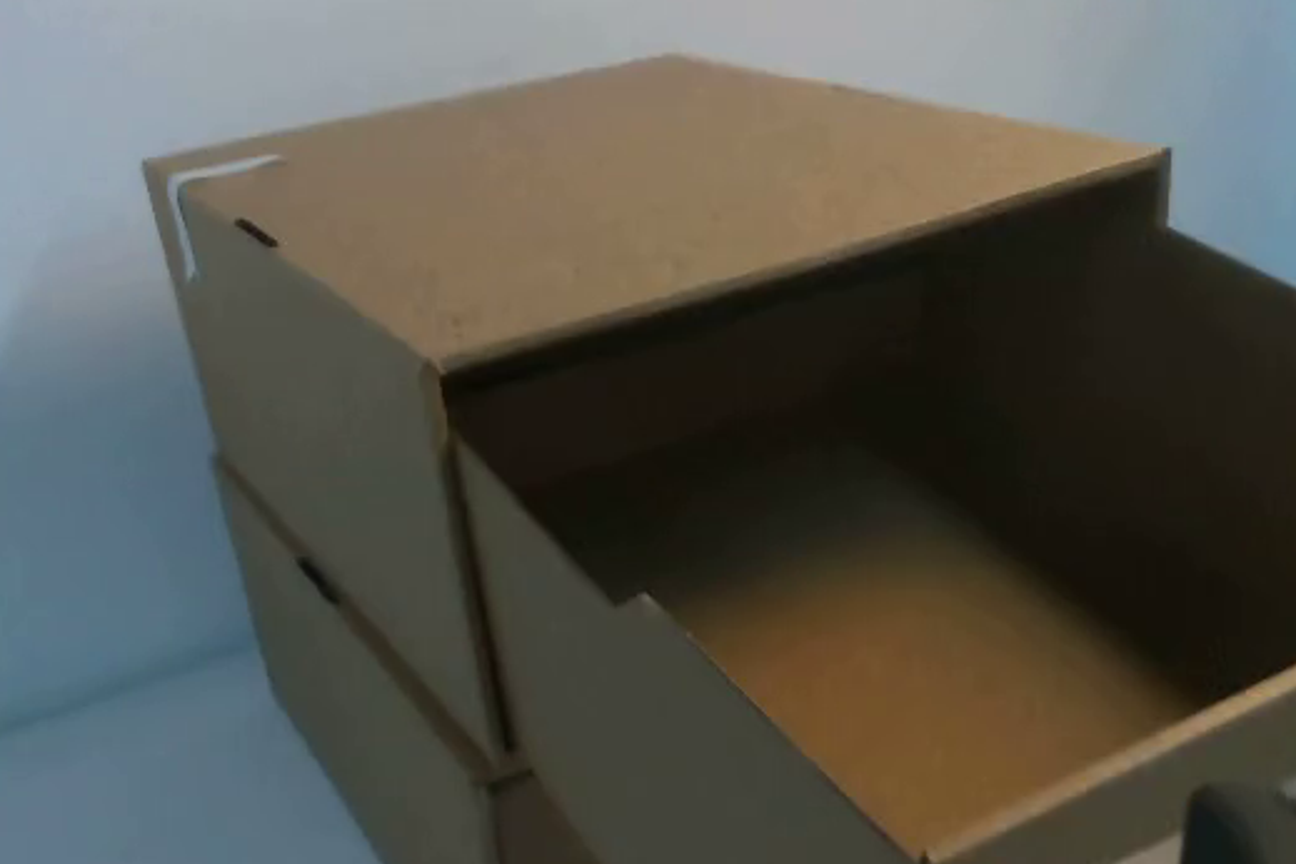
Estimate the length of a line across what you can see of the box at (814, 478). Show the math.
Real size: about 28.7 cm
Edges: (490, 758), (1168, 174)
Size in the image = sqrt((1168 - 490)^2 + (758 - 174)^2) = 895 px
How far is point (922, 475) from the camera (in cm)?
60.0
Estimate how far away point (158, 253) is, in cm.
73.5
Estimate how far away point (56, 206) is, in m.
0.704
